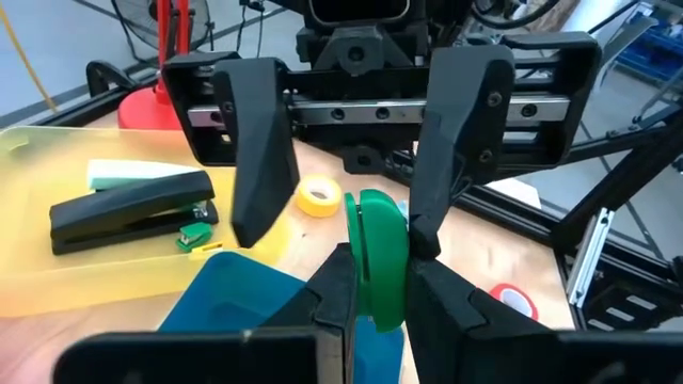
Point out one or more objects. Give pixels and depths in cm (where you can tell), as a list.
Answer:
- yellow tray (43, 268)
- black stapler (133, 211): 33.8 cm

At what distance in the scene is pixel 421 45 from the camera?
15.2cm

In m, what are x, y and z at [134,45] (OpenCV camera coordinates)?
(-1.469, -1.055, 2.400)

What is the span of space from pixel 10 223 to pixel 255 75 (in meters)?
0.358

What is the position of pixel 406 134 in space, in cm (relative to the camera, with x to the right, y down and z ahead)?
(2.9, -2.9, 16.5)

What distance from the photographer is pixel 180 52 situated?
43.2 cm

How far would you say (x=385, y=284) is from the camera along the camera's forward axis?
0.092 metres

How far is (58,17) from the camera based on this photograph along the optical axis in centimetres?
238.5

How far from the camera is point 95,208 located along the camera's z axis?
323mm

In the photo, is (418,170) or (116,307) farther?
(116,307)

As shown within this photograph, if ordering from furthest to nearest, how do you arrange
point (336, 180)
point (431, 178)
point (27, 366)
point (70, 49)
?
point (70, 49)
point (336, 180)
point (27, 366)
point (431, 178)

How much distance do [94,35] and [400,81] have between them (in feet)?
9.840

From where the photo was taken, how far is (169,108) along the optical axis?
0.498m

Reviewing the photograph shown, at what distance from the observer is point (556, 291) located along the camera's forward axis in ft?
1.648

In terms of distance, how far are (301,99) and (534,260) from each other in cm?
52.1

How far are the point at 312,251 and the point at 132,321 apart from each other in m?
0.197

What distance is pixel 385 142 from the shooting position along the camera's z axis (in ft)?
0.556

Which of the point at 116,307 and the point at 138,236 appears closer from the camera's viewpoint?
the point at 116,307
